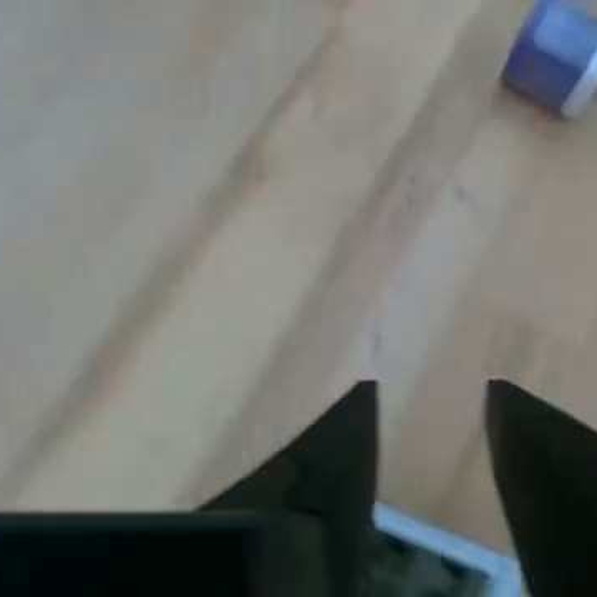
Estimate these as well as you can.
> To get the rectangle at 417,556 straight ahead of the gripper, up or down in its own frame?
Down.
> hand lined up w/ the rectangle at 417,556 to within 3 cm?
No.
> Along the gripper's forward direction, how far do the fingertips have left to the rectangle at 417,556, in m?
0.019 m.
